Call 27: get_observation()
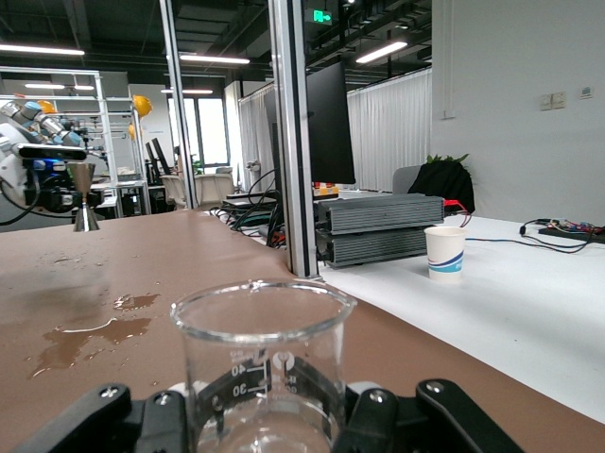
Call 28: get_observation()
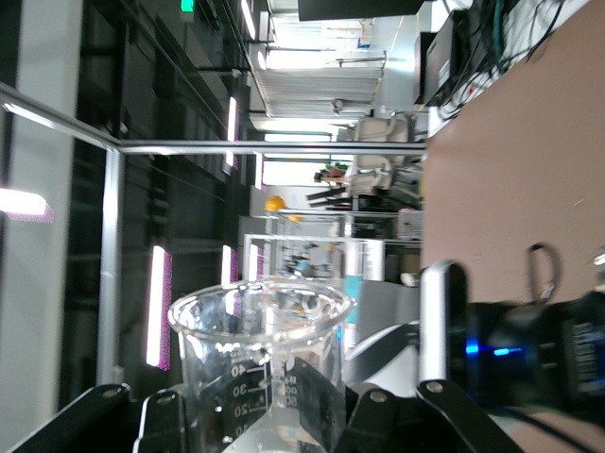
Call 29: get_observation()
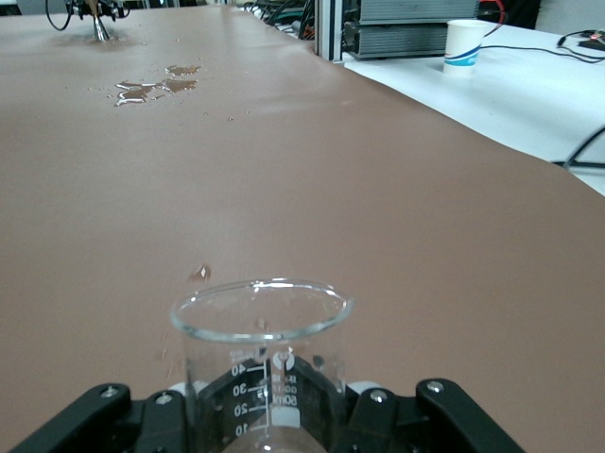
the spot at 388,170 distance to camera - 36.3 centimeters
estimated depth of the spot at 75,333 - 21.1 centimeters
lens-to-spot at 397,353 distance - 19.9 centimeters
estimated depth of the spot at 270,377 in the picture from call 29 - 10.1 centimeters
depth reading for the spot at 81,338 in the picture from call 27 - 47.3 centimeters
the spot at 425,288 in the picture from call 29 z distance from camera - 23.6 centimeters
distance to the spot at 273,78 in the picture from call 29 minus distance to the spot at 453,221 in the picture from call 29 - 33.9 centimeters
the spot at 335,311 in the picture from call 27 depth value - 13.1 centimeters
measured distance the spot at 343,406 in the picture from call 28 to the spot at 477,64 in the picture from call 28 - 94.4 centimeters
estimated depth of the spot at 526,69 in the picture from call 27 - 323.9 centimeters
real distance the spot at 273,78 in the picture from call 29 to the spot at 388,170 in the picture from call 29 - 36.4 centimeters
